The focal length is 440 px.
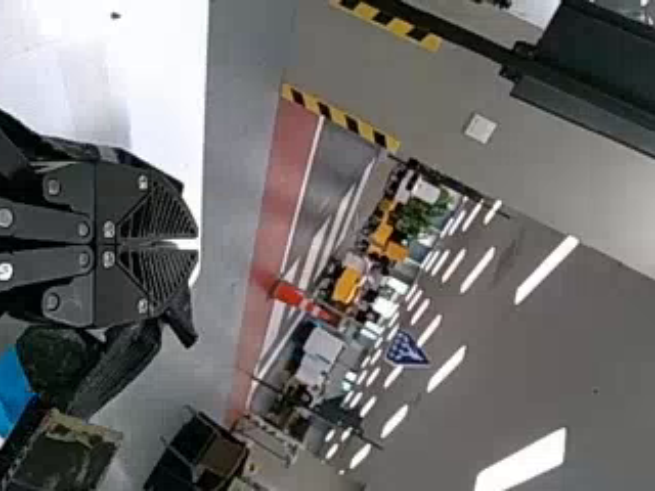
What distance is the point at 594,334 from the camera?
313.8 cm

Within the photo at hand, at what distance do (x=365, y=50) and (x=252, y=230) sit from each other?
181.0cm

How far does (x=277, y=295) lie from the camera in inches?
224.17

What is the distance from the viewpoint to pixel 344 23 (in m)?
2.29

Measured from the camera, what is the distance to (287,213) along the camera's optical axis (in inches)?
169.19

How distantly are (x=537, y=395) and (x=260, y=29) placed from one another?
324.4 cm

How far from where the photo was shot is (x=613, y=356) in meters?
2.83

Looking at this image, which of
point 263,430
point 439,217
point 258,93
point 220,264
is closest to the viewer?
point 258,93

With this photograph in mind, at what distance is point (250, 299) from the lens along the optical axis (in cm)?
465.3

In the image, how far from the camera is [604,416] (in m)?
2.63

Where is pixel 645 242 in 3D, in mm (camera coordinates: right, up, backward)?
(1661, 16, -2261)

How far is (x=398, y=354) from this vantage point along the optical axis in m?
4.94

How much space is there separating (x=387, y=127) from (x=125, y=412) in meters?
2.60

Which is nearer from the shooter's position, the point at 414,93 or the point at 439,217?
the point at 414,93

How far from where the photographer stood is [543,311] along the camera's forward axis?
3986 millimetres

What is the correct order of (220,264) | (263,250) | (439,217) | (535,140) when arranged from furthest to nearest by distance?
(439,217) → (263,250) → (220,264) → (535,140)

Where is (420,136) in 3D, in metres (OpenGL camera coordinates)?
(0.519, 0.613, -2.459)

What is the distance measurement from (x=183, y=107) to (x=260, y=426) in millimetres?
7465

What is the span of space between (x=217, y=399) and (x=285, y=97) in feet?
14.04

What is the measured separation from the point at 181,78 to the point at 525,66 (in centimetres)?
117.3

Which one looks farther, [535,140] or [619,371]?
[619,371]

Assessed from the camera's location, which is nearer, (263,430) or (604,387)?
(604,387)

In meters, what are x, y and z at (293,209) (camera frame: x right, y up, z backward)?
(-0.337, 0.359, -4.441)
